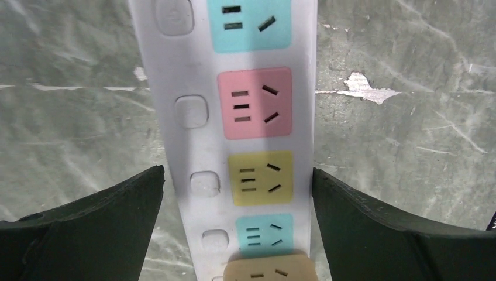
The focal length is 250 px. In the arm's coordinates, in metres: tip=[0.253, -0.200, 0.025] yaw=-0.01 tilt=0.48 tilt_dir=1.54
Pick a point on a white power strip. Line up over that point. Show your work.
White power strip: at (228, 49)
Where the gripper would land: (237, 171)
Error right in the picture: about -0.003 m
Error up in the picture: about 0.069 m
Picture right, in the arm's axes = (cos(yaw), sin(yaw)) = (cos(-0.01), sin(-0.01)) = (1.000, -0.010)
Picture up, in the arm's axes = (-sin(yaw), cos(yaw)) = (0.010, 1.000)
Move = error right * picture right + error up * picture up = -0.003 * (1.000, -0.010) + 0.069 * (0.010, 1.000) = (-0.002, 0.069) m
Target = tip + move = (0.253, -0.200) + (-0.002, 0.069) = (0.251, -0.131) m
Distance to move = sqrt((-0.002)^2 + 0.069^2) = 0.069 m
Lined up already (within 0.02 m)? 0.069 >= 0.02, so no
